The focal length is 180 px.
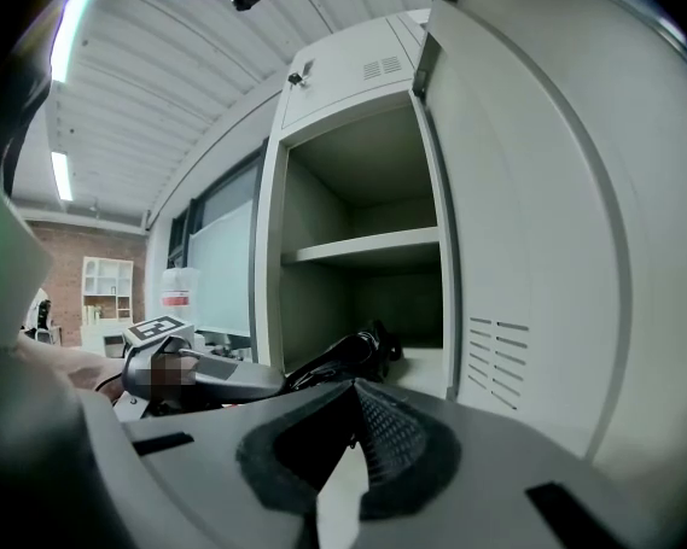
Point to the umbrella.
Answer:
(333,362)

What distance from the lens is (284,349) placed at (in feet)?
0.972

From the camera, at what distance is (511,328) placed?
86 millimetres

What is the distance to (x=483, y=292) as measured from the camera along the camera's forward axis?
0.120 meters

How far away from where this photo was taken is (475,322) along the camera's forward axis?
0.131 m

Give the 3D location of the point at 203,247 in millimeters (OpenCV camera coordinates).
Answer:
(-1629, -326, 1863)

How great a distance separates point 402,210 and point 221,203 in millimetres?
2080

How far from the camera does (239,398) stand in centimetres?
10.6

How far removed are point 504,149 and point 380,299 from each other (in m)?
0.526

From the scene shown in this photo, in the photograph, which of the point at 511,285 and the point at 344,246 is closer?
the point at 511,285

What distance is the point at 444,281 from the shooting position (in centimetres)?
15.9

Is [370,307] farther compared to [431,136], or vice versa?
[370,307]

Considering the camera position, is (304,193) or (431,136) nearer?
(431,136)

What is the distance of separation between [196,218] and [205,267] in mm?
962

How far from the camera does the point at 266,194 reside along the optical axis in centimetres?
28.6

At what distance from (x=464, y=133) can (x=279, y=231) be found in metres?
0.276

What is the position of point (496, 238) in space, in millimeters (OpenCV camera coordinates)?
(106, -27, 102)

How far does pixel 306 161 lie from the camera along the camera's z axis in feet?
1.164
